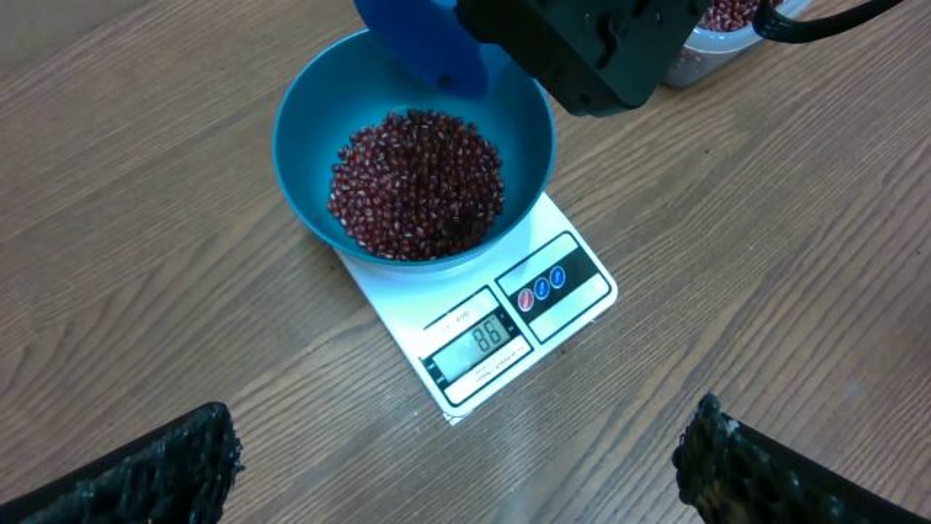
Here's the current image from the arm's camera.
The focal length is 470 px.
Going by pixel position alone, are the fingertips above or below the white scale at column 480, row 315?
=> below
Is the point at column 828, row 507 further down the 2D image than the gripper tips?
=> yes
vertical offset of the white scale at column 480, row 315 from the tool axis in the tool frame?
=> down: 10.4 cm
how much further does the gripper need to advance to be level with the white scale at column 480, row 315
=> about 20.7 cm
